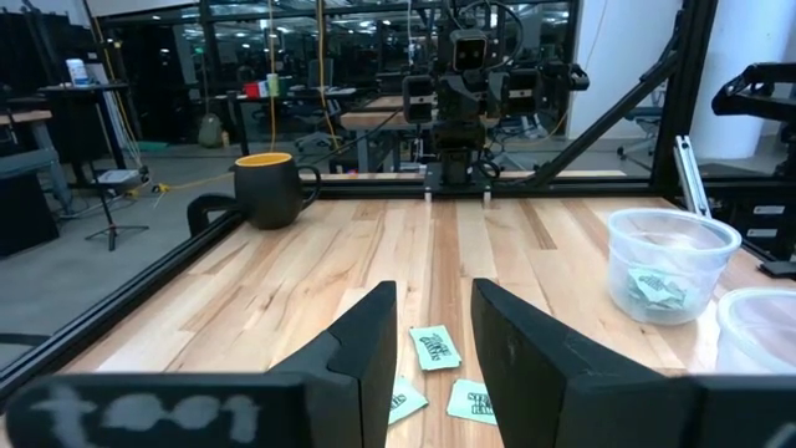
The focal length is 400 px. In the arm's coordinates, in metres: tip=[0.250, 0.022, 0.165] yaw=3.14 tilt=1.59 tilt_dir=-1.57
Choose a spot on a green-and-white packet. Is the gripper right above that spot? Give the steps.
Green-and-white packet: at (438, 355)
Where the gripper would land: below the picture
Gap right in the picture ≈ 0.016 m
Gap up in the picture ≈ 0.199 m
Picture right, in the arm's axes = (cos(yaw), sin(yaw)) = (cos(3.14), sin(3.14)) = (-1.000, 0.002)
Picture up, in the arm's axes = (-sin(yaw), cos(yaw)) = (-0.002, -1.000)
Move = gap right × picture right + gap up × picture up = 0.016 × (-1.000, 0.002) + 0.199 × (-0.002, -1.000) = (-0.016, -0.199) m
Goal = tip + move = (0.250, 0.022) + (-0.016, -0.199) = (0.234, -0.177) m
Distance to move = √((-0.016)² + (-0.199)²) = 0.200 m
Lined up (within 0.02 m)? 0.200 ≥ 0.02, so no
